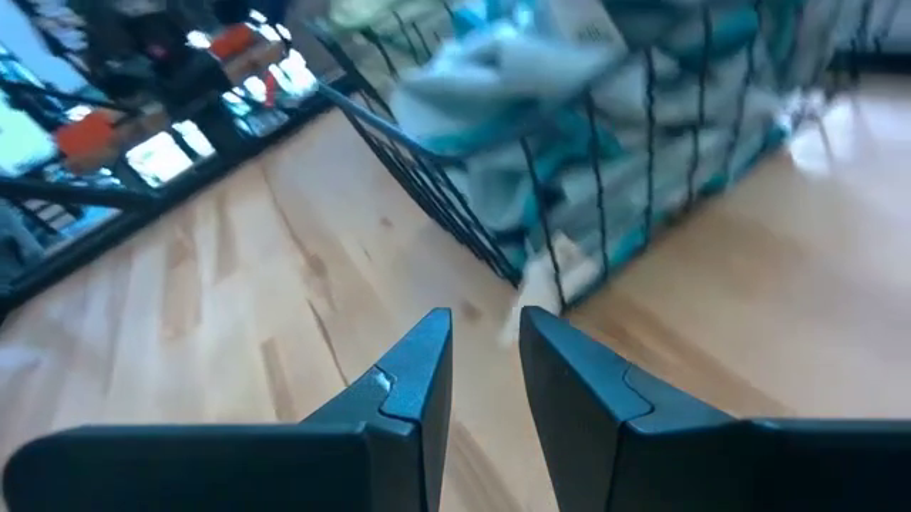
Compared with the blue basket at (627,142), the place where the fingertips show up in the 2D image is lower.
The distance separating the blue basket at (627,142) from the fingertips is 11.8 centimetres.
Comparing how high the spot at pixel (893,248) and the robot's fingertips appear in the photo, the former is higher.
